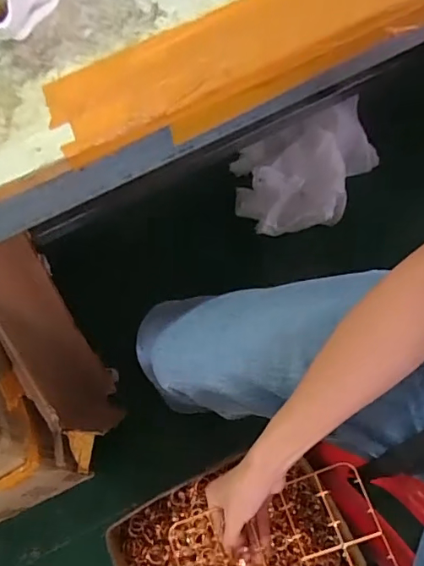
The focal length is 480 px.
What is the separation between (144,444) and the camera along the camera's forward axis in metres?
1.028

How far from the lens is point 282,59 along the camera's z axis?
468 millimetres

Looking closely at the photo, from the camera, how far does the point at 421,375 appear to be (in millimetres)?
442

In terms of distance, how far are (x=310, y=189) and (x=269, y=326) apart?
0.639m

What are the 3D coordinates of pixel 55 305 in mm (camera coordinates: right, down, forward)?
(-317, 62, 980)

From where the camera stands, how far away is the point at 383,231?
4.037 feet

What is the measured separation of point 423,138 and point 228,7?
0.820 meters

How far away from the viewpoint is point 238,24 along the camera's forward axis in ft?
1.583

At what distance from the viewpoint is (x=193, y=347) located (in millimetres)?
523

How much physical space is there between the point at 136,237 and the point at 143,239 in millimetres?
16

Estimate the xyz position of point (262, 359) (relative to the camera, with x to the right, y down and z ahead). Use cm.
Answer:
(5.2, 8.8, 49.9)

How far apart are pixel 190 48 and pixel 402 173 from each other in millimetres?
864

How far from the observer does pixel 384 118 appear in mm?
1136

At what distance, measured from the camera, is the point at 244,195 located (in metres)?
1.153

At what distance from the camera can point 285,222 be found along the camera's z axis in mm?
1091

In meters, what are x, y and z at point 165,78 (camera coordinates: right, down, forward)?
(-0.040, -0.159, 0.459)
